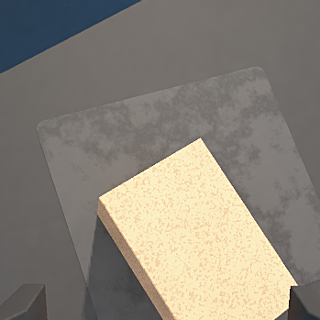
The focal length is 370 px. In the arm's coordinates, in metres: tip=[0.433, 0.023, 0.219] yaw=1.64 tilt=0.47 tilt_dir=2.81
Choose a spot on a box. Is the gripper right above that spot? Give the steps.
Box: pixel (197, 254)
Going straight down, the gripper lands at: (121, 287)
Gap right in the picture ≈ 0.049 m
Gap up in the picture ≈ 0.026 m
Picture right, in the arm's axes = (cos(yaw), sin(yaw)) = (cos(1.64), sin(1.64)) = (-0.069, 0.998)
Picture up, in the arm's axes = (-sin(yaw), cos(yaw)) = (-0.998, -0.069)
Move = gap right × picture right + gap up × picture up = 0.049 × (-0.069, 0.998) + 0.026 × (-0.998, -0.069) = (-0.029, 0.047) m
Target = tip + move = (0.433, 0.023) + (-0.029, 0.047) = (0.404, 0.070) m
Length of the move = √((-0.029)² + 0.047²) = 0.055 m
Lined up (within 0.02 m)? 0.055 ≥ 0.02, so no
